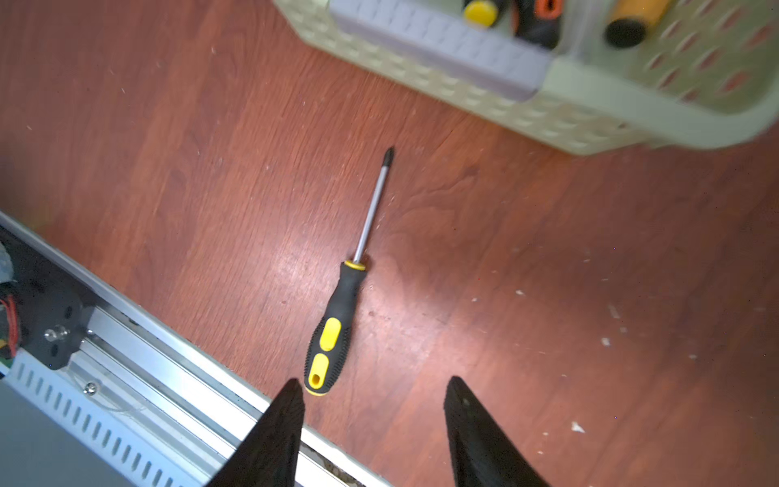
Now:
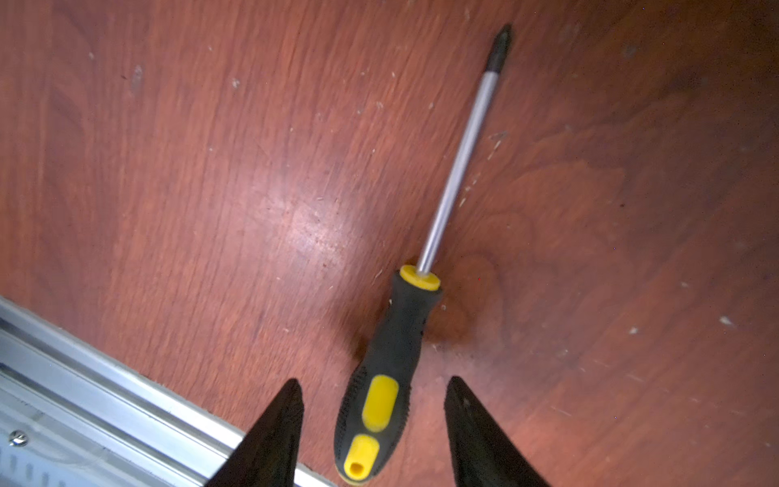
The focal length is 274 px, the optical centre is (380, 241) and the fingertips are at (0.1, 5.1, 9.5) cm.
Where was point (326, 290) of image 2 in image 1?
[306, 277]
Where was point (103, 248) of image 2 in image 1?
[180, 252]
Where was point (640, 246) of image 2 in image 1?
[467, 250]
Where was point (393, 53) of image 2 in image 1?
[342, 157]
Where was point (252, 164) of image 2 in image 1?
[271, 206]
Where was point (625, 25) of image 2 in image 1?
[442, 148]
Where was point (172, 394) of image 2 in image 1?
[203, 353]
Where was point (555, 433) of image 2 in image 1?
[443, 371]
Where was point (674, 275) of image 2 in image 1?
[487, 267]
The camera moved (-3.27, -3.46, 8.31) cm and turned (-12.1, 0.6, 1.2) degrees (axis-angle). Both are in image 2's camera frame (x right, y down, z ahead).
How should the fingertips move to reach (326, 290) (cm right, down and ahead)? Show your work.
Same point in image 1: (306, 277)
Lens distortion: small
Without the rotation = (306, 277) rotated by (12.1, -0.6, -1.2) degrees = (304, 220)
Shift in y = 220 − 290 = -70 px
Pixels from centre = 220 − 241 = -21 px
Depth = (focal length × move down − pixels from centre × move ahead) ÷ shift = (274 × (-3.46) − (-21) × 8.31) ÷ (-70) = (-948.04 − (-174.51)) ÷ (-70) = -773.53 ÷ (-70) = 11.1 cm
Right of the camera = (x − centre x) × depth ÷ focal length = (326 − 380) × 11.1 ÷ 274 = -2.2 cm
Down from the camera = (y − centre y) × depth ÷ focal length = (290 − 241) × 11.1 ÷ 274 = 2.0 cm
From the fingertips = (right, down, depth) − fingertips = (-2.2, 2.0, 11.1) − (0.1, 5.1, 9.5) = (-2.3, -3.1, 1.6) cm
Is that point where the fingertips would close? no
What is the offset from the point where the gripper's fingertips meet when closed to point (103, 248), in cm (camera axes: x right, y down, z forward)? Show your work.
Same point in image 1: (180, 252)
Lens distortion: small
Without the rotation = (180, 252) rotated by (12.1, -0.6, -1.2) degrees = (173, 198)
Shift in x = 173 − 103 = 70 px
Pixels from centre = 173 − 380 = -207 px
Depth = (focal length × move right − pixels from centre × move ahead) ÷ shift = (274 × (-3.27) − (-207) × 8.31) ÷ 70 = (-895.98 − (-1720.17)) ÷ 70 = 824.19 ÷ 70 = 11.8 cm
Right of the camera = (x − centre x) × depth ÷ focal length = (103 − 380) × 11.8 ÷ 274 = -11.9 cm
Down from the camera = (y − centre y) × depth ÷ focal length = (248 − 241) × 11.8 ÷ 274 = 0.3 cm
From the fingertips = (right, down, depth) − fingertips = (-11.9, 0.3, 11.8) − (0.1, 5.1, 9.5) = (-12.0, -4.8, 2.3) cm
Is that point where the fingertips would close? no
